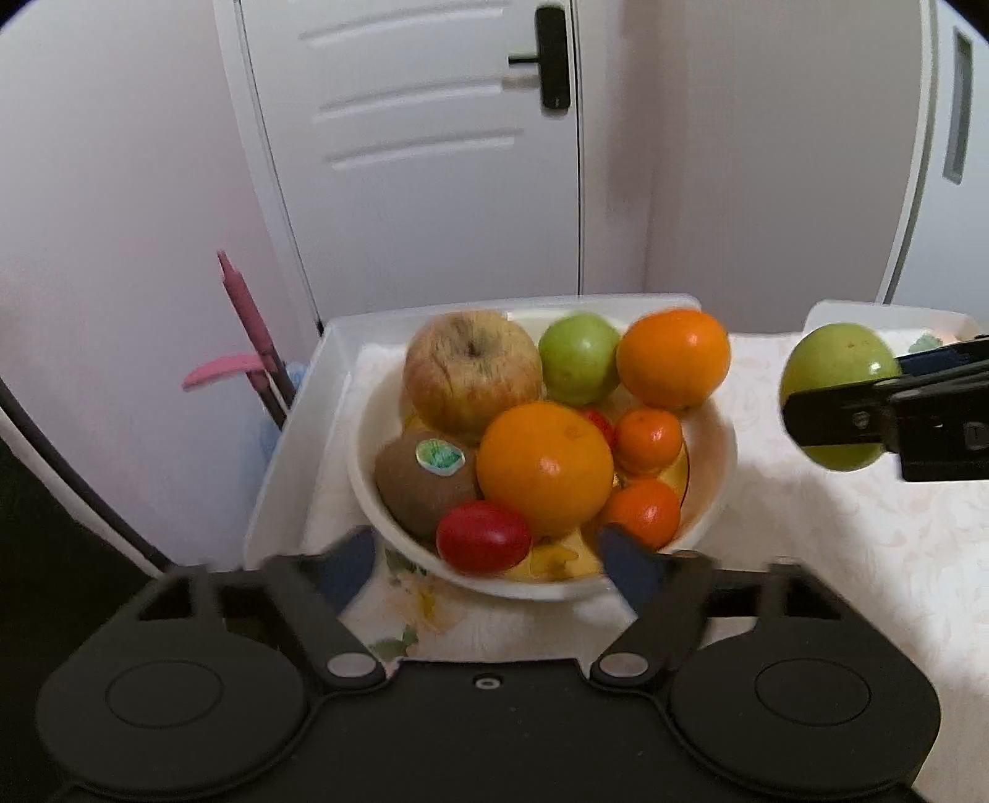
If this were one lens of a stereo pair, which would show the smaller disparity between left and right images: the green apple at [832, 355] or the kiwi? the kiwi
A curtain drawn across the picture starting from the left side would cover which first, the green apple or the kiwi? the kiwi
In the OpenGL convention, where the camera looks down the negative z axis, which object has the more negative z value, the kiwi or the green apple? the kiwi
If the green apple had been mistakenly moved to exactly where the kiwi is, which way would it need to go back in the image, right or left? right
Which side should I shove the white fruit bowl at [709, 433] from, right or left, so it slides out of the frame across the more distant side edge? right
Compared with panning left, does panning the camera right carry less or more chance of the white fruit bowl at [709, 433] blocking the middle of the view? more
